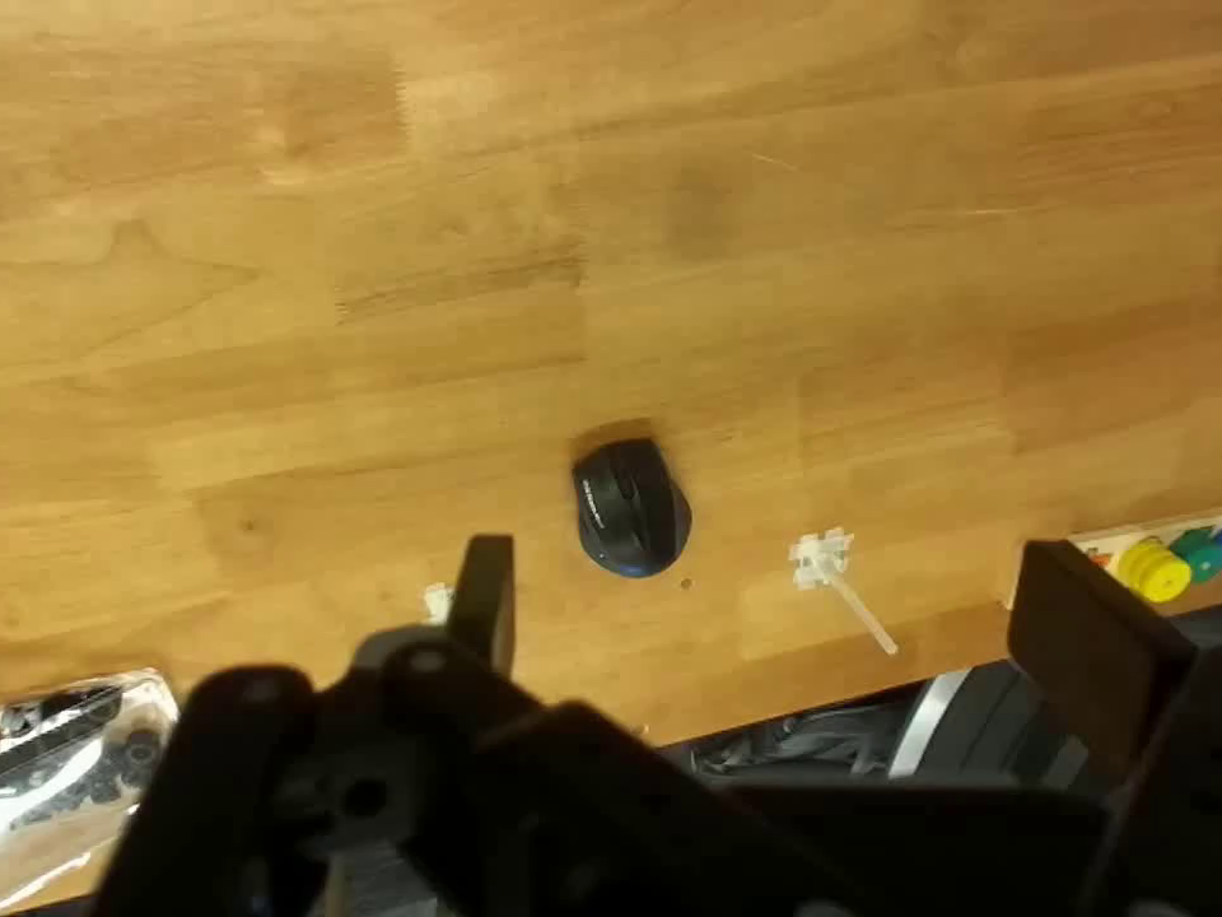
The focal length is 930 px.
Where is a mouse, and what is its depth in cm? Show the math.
Pixel: (630, 508)
Edges: (576, 517), (686, 499)
Apparent size = sqrt((686 - 576)**2 + (517 - 499)**2) = 111 px
Real size ~ 6.9 cm
Distance from the camera = focal length * real size / apparent size = 930 * 6.9 / 111 = 57.8 cm
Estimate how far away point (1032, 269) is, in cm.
58.0
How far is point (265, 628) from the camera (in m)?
0.574
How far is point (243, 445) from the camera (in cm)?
51.3
